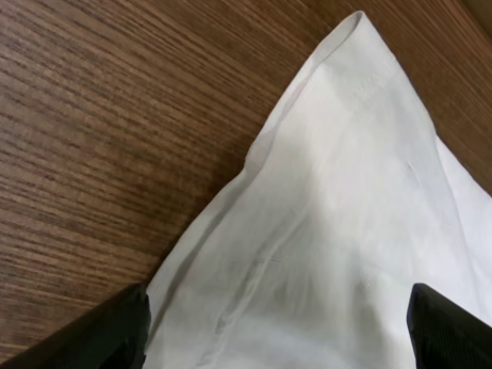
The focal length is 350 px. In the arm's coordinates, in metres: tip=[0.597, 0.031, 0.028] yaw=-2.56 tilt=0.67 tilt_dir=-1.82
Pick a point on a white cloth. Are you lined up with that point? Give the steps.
White cloth: at (353, 214)
Going straight down, the gripper lands at: (231, 268)
Gap right in the picture ≈ 0.056 m
Gap up in the picture ≈ 0.017 m
Picture right, in the arm's axes = (cos(yaw), sin(yaw)) = (cos(-2.56), sin(-2.56)) = (-0.836, -0.549)
Picture up, in the arm's axes = (-sin(yaw), cos(yaw)) = (0.549, -0.836)
Move = gap right × picture right + gap up × picture up = 0.056 × (-0.836, -0.549) + 0.017 × (0.549, -0.836) = (-0.037, -0.045) m
Goal = tip + move = (0.597, 0.031) + (-0.037, -0.045) = (0.560, -0.014) m
Length of the move = √((-0.037)² + (-0.045)²) = 0.058 m
Lined up (within 0.02 m)? 0.058 ≥ 0.02, so no
